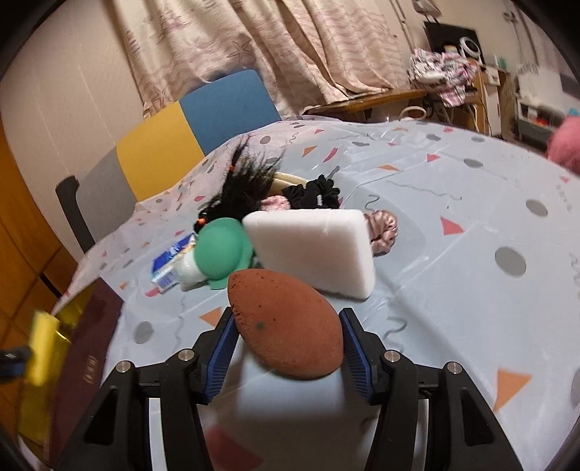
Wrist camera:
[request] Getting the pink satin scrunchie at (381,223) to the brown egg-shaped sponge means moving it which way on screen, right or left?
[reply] Left.
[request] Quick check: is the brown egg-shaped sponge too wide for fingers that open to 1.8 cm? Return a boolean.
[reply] True
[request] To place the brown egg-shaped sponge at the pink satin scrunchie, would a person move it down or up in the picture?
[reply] Up.
